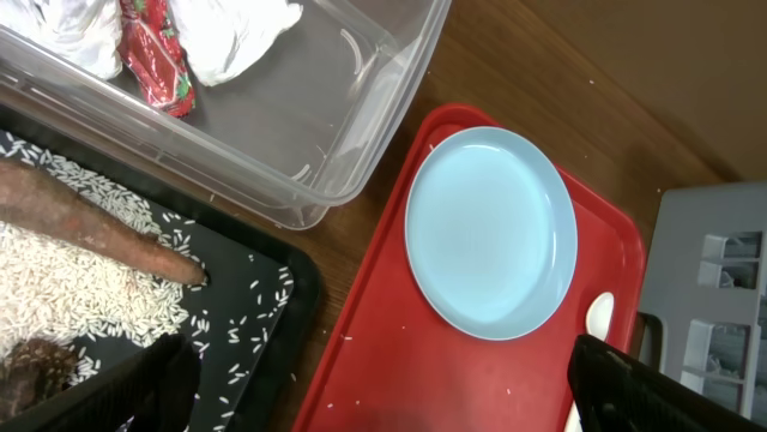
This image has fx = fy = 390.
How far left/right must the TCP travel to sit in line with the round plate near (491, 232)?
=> 9.8 cm to the right
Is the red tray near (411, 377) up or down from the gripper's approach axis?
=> down
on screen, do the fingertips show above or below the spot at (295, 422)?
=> above
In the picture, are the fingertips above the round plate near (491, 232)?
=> no
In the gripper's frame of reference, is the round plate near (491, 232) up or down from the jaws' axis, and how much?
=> 9.6 cm down
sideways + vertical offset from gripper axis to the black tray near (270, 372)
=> 7.7 cm to the left; 13.9 cm down
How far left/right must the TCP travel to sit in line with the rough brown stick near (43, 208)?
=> 18.1 cm to the left
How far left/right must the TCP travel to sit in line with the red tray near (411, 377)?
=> 2.2 cm to the right
